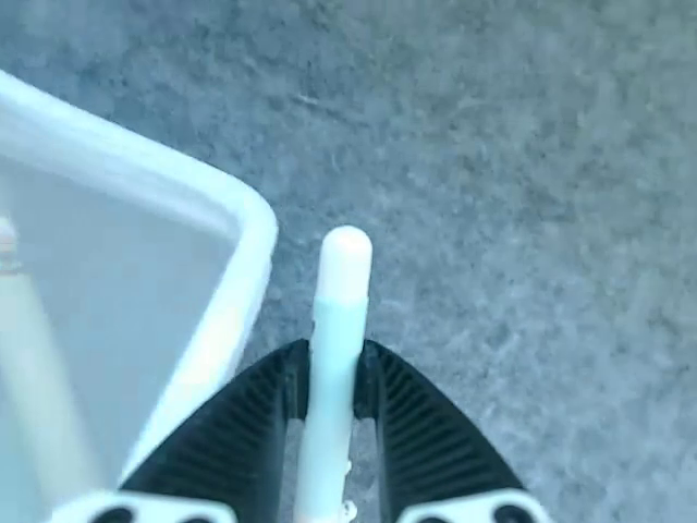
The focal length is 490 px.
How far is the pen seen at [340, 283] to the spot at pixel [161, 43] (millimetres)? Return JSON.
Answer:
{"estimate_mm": 108}
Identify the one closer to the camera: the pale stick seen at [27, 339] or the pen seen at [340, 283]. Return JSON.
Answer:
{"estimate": "pen"}
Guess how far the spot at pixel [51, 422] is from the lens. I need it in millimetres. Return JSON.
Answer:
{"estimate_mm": 175}
